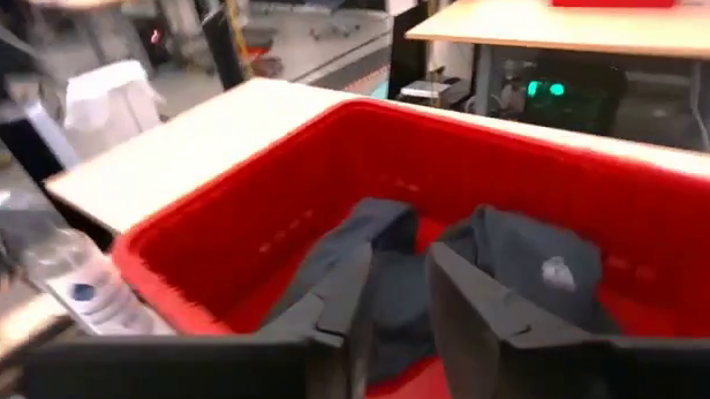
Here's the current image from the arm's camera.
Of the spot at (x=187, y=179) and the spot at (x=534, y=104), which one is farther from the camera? spot at (x=534, y=104)
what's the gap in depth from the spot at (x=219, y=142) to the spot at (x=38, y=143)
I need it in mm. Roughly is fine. 221
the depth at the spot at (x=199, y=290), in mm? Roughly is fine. 487
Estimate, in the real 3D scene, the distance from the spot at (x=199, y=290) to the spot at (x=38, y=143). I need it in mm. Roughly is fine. 1106
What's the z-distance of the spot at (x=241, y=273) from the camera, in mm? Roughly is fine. 536
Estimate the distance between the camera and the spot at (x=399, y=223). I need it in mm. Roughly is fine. 530
